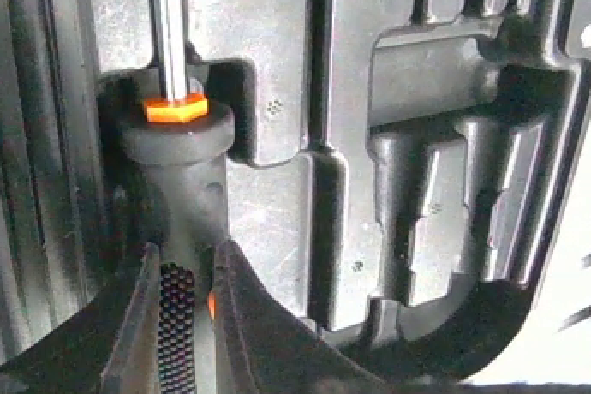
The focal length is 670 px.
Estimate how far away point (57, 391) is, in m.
0.071
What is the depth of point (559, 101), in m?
0.197
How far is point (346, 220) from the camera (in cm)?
18.0
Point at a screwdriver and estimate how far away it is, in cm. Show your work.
Pixel: (179, 141)
Endpoints: (141, 113), (230, 113)
Span in the image = 230 - 141 = 89 px
True span ≈ 1.8 cm
Distance from the camera = focal length * true span / span in the image = 670 * 1.8 / 89 = 13.6 cm
